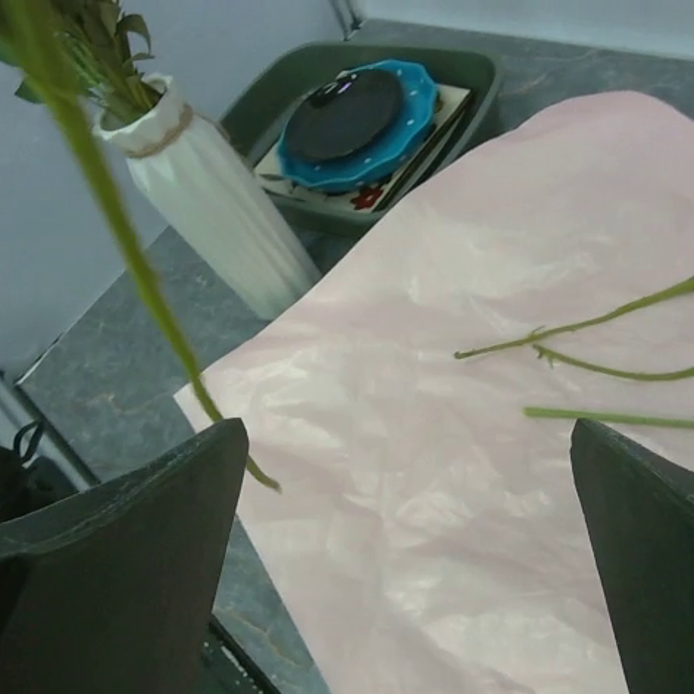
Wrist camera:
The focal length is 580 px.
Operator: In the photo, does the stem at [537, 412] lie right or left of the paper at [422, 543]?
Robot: right
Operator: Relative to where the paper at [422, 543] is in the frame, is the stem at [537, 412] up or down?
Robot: up
